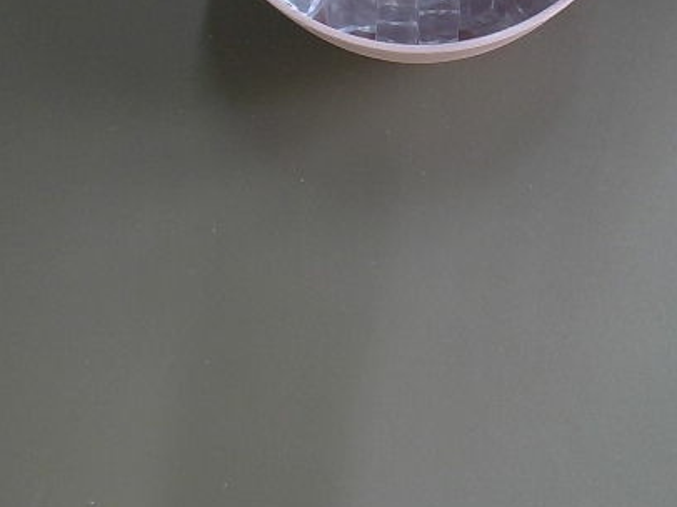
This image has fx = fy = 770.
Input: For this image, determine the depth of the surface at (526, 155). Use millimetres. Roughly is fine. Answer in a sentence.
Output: From the lens, the surface at (526, 155) is about 408 millimeters away.
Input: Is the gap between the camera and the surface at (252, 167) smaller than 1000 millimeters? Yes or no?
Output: Yes
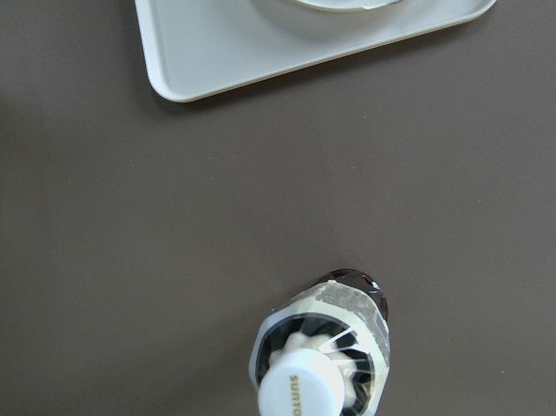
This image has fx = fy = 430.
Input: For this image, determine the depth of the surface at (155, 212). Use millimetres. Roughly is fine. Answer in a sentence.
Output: From the lens, the surface at (155, 212) is about 405 millimeters away.
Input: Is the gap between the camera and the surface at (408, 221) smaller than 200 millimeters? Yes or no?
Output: No
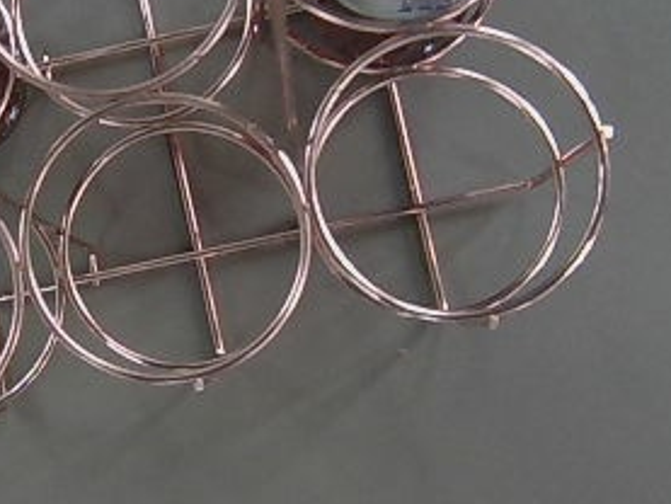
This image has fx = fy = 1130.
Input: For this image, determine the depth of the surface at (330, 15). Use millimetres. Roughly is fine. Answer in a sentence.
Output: From the lens, the surface at (330, 15) is about 335 millimeters away.
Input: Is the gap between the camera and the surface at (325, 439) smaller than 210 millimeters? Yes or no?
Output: No
